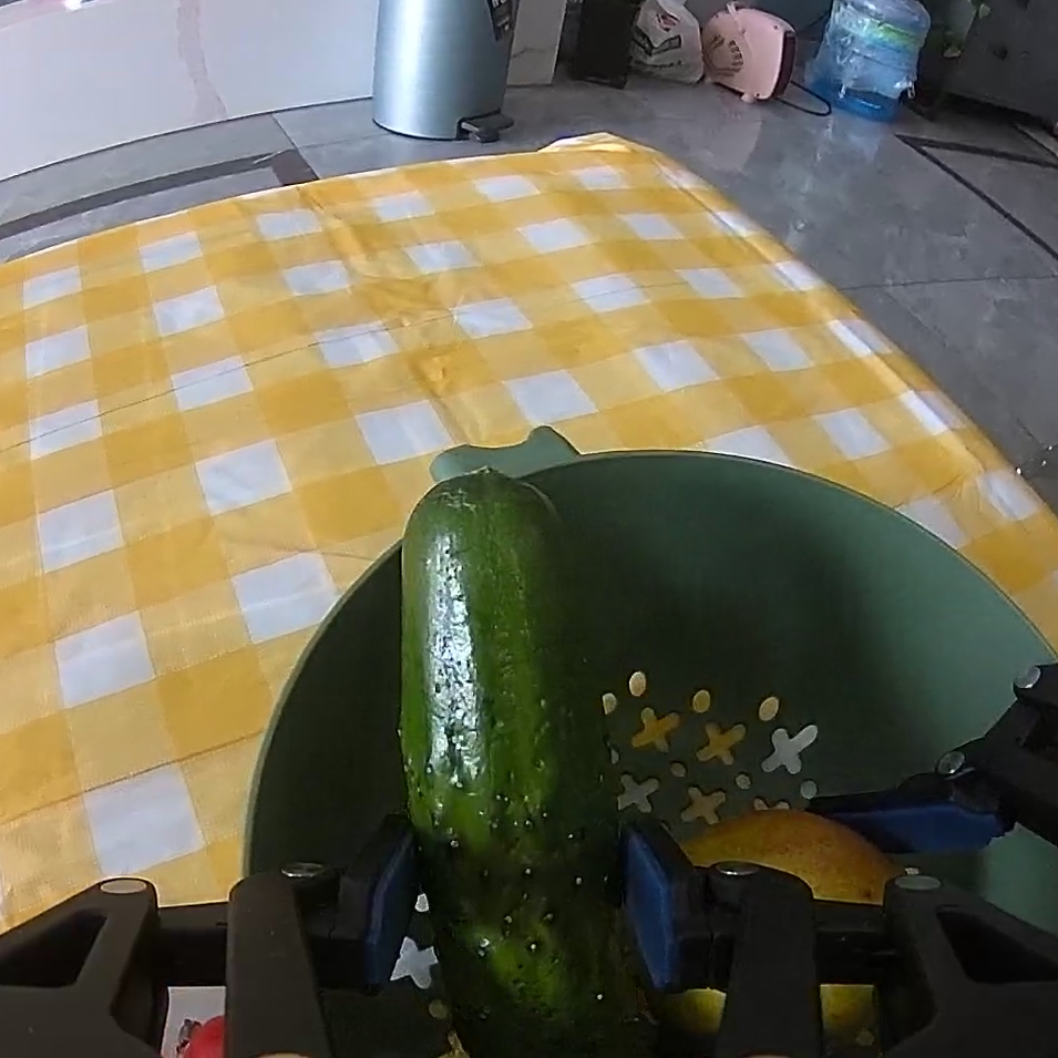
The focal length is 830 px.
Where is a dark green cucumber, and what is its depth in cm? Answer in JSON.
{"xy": [496, 740], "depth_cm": 13.2}
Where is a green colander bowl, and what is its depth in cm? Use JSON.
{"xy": [856, 563], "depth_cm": 20.8}
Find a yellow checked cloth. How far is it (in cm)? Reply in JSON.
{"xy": [80, 452], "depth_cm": 27.7}
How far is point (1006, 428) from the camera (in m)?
1.081
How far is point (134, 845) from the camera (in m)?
0.205
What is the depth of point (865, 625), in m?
0.216
